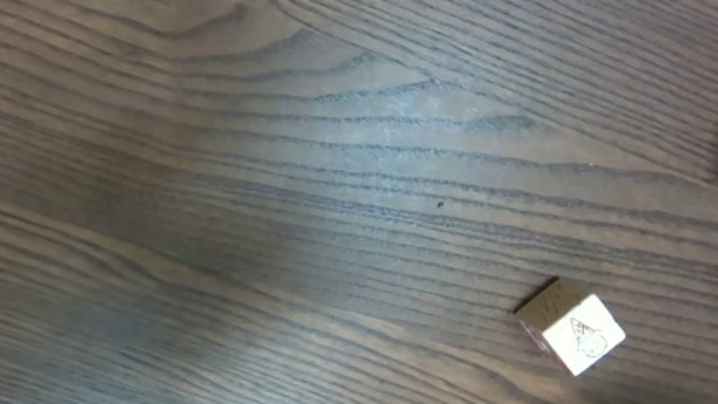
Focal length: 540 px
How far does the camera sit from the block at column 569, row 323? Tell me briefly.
The depth of the block at column 569, row 323 is 24.8 cm.
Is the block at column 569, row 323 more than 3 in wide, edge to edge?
no
